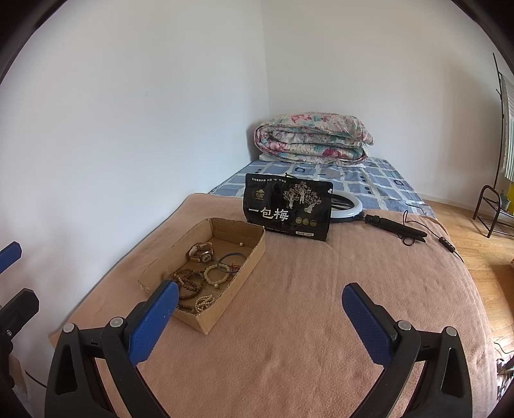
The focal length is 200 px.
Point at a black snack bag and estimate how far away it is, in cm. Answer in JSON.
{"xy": [286, 205], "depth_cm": 50.8}
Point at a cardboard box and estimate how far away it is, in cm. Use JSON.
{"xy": [225, 234], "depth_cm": 50.7}
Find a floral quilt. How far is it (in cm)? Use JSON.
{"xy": [323, 138], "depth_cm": 107.9}
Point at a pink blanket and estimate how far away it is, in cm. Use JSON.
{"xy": [284, 351], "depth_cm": 25.8}
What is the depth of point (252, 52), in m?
1.033
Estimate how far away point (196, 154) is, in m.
0.760
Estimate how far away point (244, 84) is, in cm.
102.4
